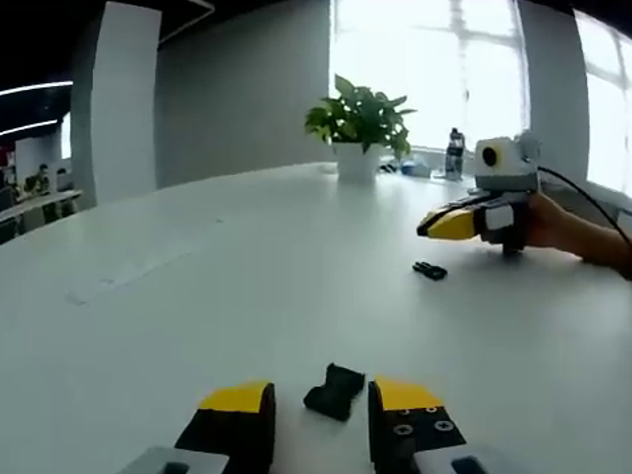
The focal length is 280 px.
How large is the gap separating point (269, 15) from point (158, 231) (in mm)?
2678

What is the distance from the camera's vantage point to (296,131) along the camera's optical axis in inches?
90.64

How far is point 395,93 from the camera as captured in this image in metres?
2.044

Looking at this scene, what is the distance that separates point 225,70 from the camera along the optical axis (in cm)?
230.8

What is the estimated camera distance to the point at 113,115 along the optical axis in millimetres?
1844

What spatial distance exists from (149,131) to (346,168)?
7.670ft

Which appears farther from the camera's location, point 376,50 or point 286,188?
point 376,50

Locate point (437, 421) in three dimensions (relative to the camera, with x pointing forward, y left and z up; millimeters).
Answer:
(68, -39, -57)

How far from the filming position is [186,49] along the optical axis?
237.4cm

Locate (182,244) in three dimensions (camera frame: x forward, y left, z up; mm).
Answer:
(321, 166, -8)

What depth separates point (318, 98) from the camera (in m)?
2.161

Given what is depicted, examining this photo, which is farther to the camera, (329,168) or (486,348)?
(329,168)

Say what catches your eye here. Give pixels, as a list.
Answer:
- thin black cable [590, 197]

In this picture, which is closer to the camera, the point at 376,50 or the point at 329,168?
the point at 329,168

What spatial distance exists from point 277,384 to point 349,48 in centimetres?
257.3

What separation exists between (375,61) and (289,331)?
2451mm

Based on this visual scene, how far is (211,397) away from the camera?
82 millimetres

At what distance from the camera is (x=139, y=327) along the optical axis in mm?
162
